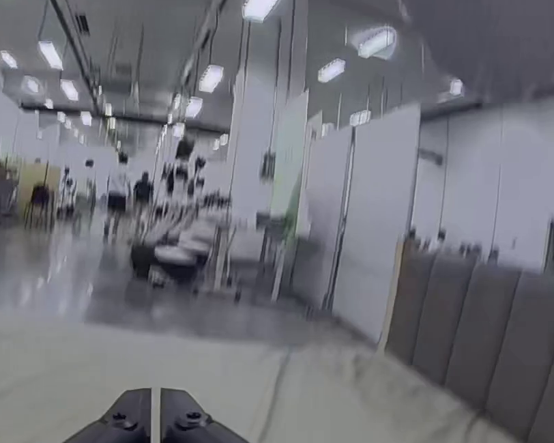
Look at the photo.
farther from lens, the surface at <329, 95> or the surface at <265, 320>:
The surface at <329, 95>.
farther item, the surface at <71, 121> vs the surface at <152, 248>:
The surface at <71, 121>.
measured depth of the surface at <86, 306>:
8.8 feet.
